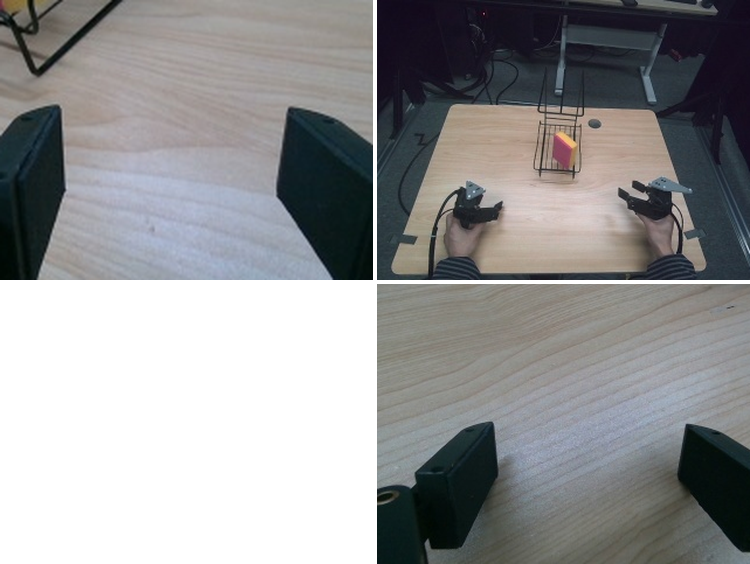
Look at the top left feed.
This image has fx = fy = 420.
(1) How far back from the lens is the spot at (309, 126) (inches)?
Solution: ~3.8 in
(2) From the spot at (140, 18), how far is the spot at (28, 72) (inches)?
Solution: ~3.3 in
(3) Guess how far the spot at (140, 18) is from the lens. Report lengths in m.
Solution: ~0.278 m
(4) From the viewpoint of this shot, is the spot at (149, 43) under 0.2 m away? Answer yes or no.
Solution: no
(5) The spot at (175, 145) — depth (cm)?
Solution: ~20.4 cm
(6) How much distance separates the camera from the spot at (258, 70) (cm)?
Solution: ~23.4 cm
